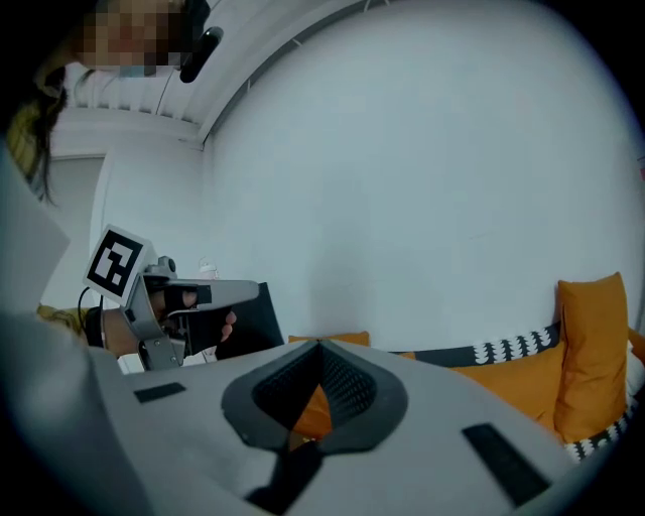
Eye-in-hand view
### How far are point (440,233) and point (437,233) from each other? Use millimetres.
9 millimetres

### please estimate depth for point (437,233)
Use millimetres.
396 millimetres

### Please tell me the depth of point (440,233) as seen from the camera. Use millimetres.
390 millimetres

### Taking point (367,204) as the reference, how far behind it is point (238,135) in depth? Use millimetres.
419 millimetres

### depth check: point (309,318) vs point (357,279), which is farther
point (309,318)

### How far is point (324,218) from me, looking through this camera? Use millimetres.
603 millimetres

